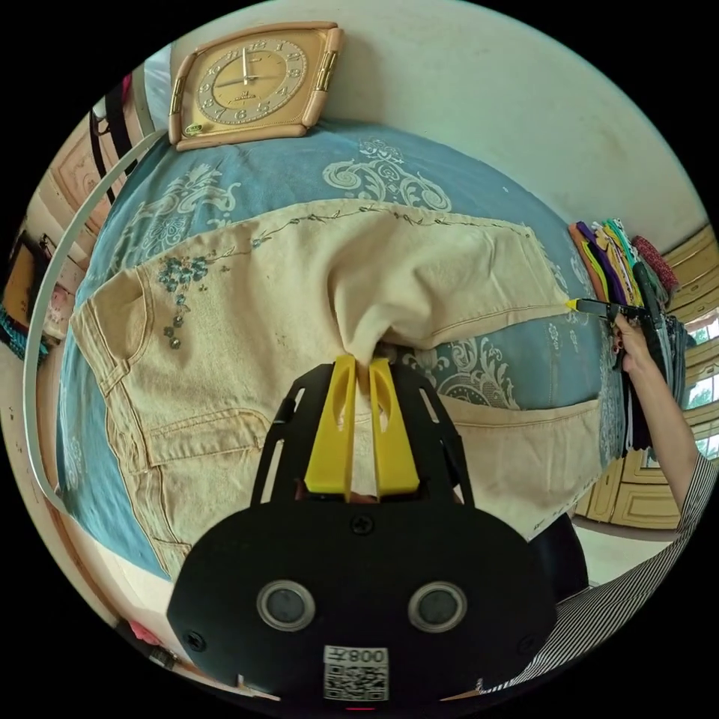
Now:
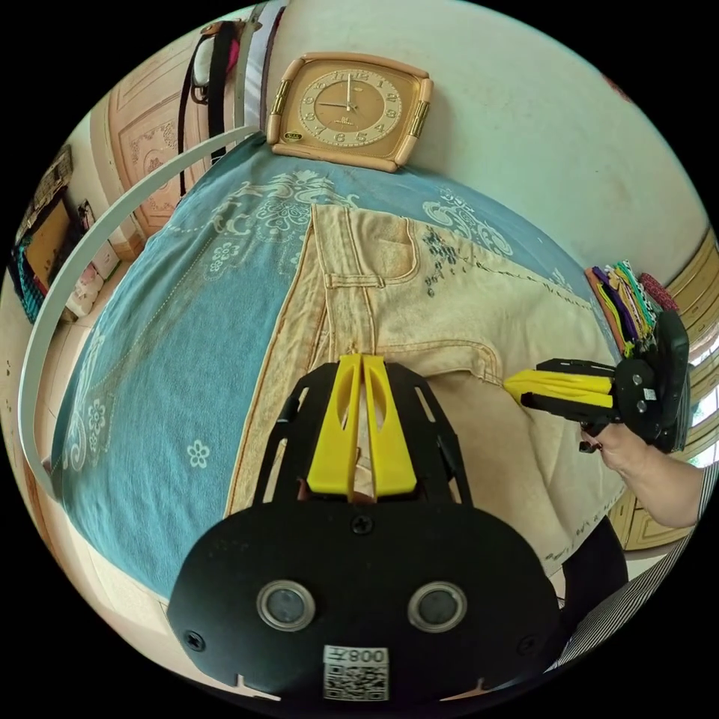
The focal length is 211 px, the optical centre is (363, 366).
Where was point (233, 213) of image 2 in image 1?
[126, 248]
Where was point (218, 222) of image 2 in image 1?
[114, 263]
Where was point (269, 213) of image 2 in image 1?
[150, 240]
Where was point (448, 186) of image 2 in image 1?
[378, 136]
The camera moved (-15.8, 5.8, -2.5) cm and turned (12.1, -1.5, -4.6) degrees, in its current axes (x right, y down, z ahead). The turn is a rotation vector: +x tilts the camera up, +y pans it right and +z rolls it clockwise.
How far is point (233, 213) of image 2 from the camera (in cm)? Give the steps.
Match in image 1: (126, 248)
Lens distortion: too large to triangulate
Depth ≈ 23.6 cm
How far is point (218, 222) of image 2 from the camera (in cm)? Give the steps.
Match in image 1: (114, 263)
Lens distortion: too large to triangulate
Depth ≈ 22.1 cm
